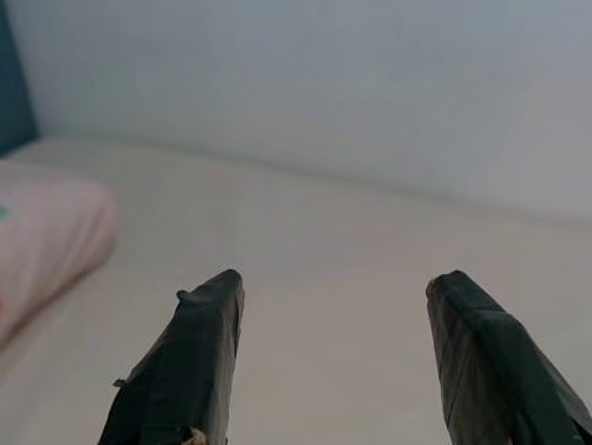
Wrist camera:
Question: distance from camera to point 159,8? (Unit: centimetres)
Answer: 84.0 centimetres, roughly.

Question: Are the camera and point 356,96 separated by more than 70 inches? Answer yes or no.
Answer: no

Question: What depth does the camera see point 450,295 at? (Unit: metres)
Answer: Close to 0.093 metres.

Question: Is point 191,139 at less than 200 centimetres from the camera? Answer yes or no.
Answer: yes

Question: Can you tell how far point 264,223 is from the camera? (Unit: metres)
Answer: It's about 0.781 metres away.

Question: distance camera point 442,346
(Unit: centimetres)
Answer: The depth is 9.7 centimetres.

